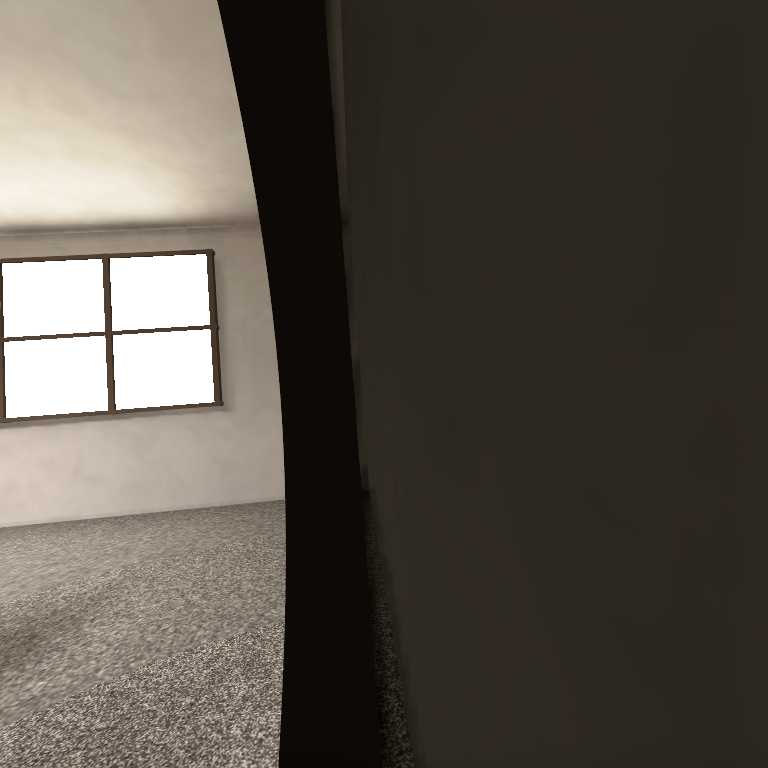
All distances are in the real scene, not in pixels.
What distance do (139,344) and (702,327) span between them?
18.174ft

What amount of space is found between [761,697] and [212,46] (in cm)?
360.5

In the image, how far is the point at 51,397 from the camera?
4.537 meters

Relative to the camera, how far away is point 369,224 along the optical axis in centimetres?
131.1

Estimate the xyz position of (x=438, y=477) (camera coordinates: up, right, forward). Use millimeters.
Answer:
(-117, 68, 468)

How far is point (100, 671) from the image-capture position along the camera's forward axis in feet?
5.593

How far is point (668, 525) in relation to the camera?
0.391 feet

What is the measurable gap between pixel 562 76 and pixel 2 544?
18.559ft

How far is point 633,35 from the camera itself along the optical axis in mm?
118

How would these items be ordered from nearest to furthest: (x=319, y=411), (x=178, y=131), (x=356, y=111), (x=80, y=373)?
(x=319, y=411) → (x=356, y=111) → (x=178, y=131) → (x=80, y=373)

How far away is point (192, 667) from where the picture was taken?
5.517 ft

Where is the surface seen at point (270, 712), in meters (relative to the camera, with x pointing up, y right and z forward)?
(-1.223, -0.422, 1.393)

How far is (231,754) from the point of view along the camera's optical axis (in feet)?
4.045

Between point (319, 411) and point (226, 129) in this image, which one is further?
point (226, 129)

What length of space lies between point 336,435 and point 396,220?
663 mm

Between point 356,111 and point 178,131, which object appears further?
point 178,131

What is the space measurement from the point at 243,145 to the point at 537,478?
4207 millimetres

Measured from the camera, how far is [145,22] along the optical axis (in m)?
2.338

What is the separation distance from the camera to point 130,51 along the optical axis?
2.512 meters

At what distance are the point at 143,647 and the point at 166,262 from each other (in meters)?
4.336

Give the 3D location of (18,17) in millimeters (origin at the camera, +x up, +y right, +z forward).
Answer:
(2205, -2199, 2252)

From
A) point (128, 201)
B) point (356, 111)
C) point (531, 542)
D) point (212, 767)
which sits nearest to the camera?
point (531, 542)

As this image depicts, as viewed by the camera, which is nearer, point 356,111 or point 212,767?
point 212,767
